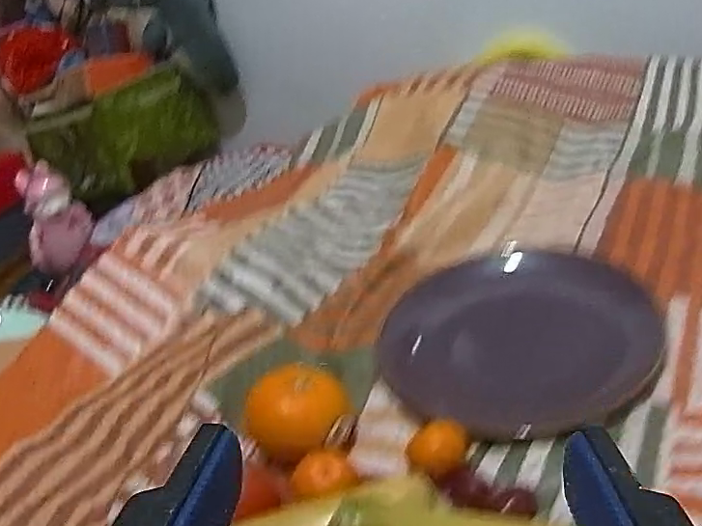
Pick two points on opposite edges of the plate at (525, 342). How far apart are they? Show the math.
True size ~ 19.0 cm
Edges: (380, 373), (661, 317)
Size in pixels = sqrt((661 - 380)**2 + (373 - 317)**2) = 287 px
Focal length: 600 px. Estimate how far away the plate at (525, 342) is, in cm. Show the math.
Distance = focal length * true size / size in pixels = 600 * 19.0 / 287 = 39.7 cm
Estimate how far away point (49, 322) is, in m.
0.47
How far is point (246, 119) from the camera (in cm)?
179.5
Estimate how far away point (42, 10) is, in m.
1.51
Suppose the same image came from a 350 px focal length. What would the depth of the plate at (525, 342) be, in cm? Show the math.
Distance = focal length * true size / size in pixels = 350 * 19.0 / 287 = 23.2 cm
